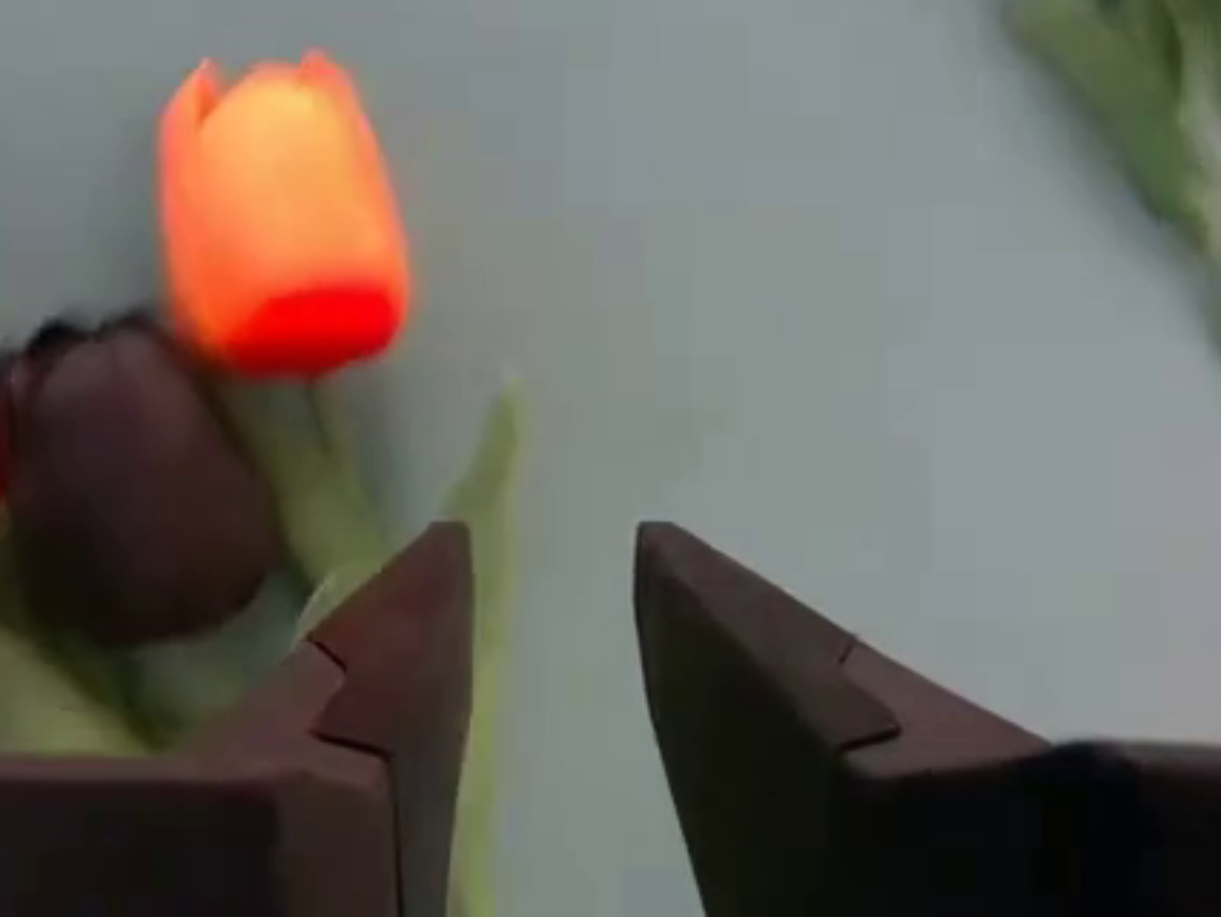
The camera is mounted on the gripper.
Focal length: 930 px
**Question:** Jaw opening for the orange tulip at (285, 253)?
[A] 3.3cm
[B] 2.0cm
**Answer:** A

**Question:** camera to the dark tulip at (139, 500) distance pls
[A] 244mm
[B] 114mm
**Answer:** B

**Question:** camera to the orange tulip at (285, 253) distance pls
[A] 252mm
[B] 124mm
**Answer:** B

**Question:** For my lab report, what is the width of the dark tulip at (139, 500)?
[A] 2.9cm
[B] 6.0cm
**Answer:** A

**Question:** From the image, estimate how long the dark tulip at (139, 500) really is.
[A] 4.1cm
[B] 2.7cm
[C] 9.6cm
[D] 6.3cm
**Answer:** A

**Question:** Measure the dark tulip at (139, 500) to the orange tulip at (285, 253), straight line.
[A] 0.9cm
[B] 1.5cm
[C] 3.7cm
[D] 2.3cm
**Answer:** C

